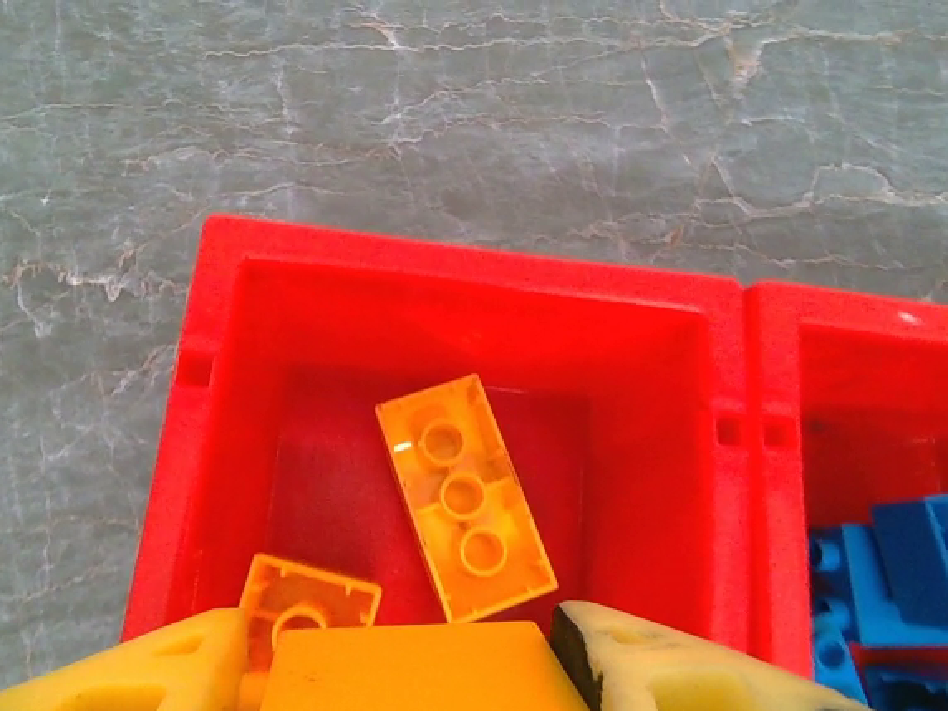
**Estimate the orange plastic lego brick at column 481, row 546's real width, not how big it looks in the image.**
That'd be about 31 mm.

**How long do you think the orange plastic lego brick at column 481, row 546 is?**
Roughly 64 mm.

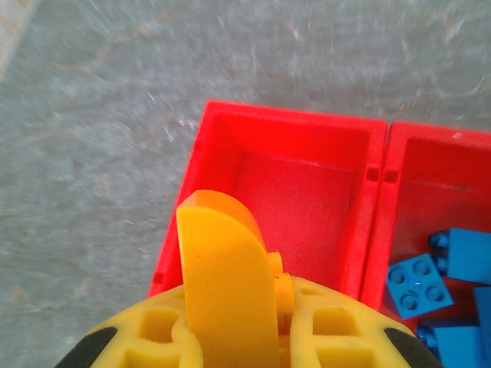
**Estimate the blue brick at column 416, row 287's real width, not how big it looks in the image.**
That'd be about 32 mm.

